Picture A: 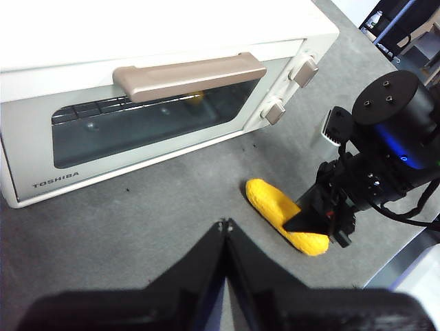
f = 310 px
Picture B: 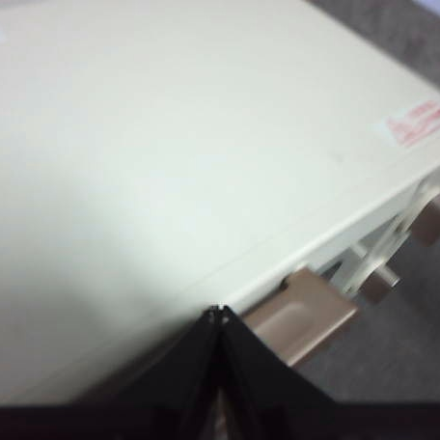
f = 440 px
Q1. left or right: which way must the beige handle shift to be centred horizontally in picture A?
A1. right

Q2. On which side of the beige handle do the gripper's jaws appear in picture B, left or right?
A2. left

